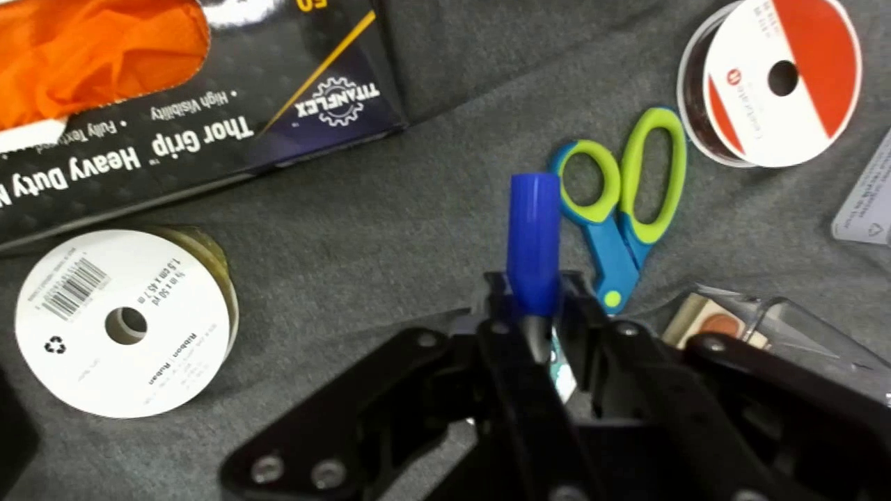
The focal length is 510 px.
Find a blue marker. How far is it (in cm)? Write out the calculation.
Location: (534, 233)
Endpoints: (507, 267), (558, 268)
Span in pixels = √((558 − 507)² + (268 − 267)²) = 51 px
Real span ≈ 1.7 cm
Depth = focal length × real span / span in pixels = 510 × 1.7 / 51 = 17.0 cm
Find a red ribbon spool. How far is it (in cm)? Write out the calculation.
Location: (786, 84)
Endpoints: (677, 83), (860, 83)
Span in pixels = 860 − 677 = 183 px
Real span ≈ 10.2 cm
Depth = focal length × real span / span in pixels = 510 × 10.2 / 183 = 28.4 cm
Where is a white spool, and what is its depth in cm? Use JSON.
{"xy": [124, 328], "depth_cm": 26.7}
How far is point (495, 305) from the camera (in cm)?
14.5
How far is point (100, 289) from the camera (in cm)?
25.5
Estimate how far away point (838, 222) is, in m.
0.338
